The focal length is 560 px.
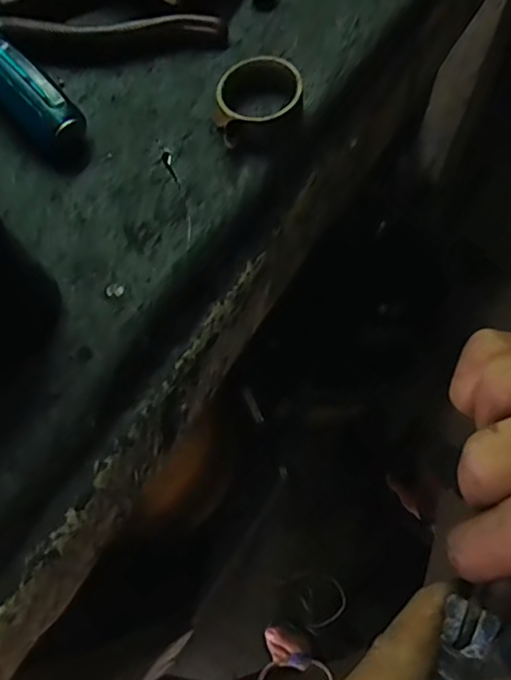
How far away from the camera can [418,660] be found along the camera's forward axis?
175 millimetres

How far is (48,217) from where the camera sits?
0.926 ft

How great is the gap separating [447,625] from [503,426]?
2.82 inches

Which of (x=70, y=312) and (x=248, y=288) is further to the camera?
(x=248, y=288)

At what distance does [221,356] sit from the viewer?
12.21 inches

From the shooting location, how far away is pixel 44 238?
27.6cm

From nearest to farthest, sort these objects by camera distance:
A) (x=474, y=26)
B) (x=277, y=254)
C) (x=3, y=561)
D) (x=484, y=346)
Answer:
(x=484, y=346) → (x=3, y=561) → (x=277, y=254) → (x=474, y=26)

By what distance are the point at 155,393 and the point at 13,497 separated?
0.076 meters

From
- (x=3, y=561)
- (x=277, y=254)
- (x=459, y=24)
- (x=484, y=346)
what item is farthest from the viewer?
(x=459, y=24)

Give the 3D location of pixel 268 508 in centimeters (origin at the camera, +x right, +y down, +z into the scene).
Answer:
(1.9, 25.9, 85.9)

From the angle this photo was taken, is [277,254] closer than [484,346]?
No

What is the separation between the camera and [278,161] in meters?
0.289

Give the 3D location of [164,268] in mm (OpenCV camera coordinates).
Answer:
(-43, -34, 264)

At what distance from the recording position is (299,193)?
0.307m

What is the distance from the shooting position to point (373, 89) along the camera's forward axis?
0.324 meters

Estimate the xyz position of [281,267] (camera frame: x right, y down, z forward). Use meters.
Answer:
(0.015, -0.043, 0.326)

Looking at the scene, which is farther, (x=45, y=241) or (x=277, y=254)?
(x=277, y=254)

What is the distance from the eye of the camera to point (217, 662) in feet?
3.014

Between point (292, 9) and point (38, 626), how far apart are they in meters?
0.354

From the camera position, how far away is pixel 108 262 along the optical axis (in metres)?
0.269

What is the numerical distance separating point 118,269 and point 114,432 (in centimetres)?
7.7

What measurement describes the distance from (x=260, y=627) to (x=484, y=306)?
0.643 metres

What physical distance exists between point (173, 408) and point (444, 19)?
12.34 inches
